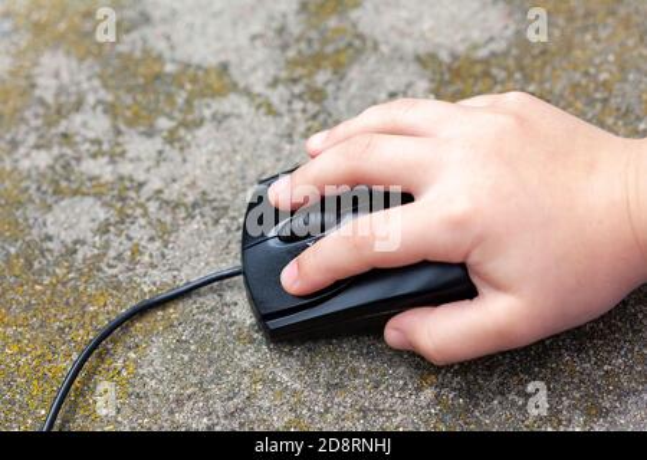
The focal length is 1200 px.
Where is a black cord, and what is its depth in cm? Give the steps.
Location: (118, 324)
Edges: (42, 427), (240, 268)
Apparent size = √((240 − 42)² + (427 − 268)²) = 254 px
Physical size ≈ 9.6 cm
Distance from the camera = focal length × physical size / apparent size = 1200 × 9.6 / 254 = 45.4 cm
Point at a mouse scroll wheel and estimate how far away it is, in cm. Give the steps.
Location: (306, 226)
Edges: (278, 235), (337, 219)
Apparent size = √((337 − 278)² + (235 − 219)²) = 61 px
Physical size ≈ 2.2 cm
Distance from the camera = focal length × physical size / apparent size = 1200 × 2.2 / 61 = 43.3 cm
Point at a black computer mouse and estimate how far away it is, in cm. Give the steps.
Location: (342, 295)
Edges: (242, 252), (475, 295)
Apparent size = √((475 − 242)² + (295 − 252)²) = 237 px
Physical size ≈ 8.6 cm
Distance from the camera = focal length × physical size / apparent size = 1200 × 8.6 / 237 = 43.5 cm
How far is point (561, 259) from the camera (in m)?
0.411
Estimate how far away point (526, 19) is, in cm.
54.1
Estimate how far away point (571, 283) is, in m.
0.412
